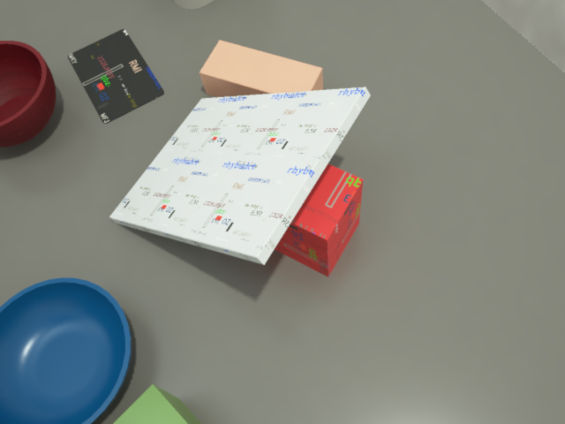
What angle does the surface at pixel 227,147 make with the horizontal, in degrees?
32°
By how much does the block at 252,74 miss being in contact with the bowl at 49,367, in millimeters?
173 mm
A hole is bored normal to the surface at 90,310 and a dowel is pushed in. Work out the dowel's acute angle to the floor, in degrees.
49°
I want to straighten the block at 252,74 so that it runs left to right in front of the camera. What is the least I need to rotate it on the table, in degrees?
24°
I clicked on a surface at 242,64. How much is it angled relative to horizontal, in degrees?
0°
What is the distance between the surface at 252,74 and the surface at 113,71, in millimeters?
127 mm
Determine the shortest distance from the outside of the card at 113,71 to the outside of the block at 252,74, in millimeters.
35 mm
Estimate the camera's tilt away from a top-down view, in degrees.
27°
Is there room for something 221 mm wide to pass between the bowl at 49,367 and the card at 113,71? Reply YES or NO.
NO
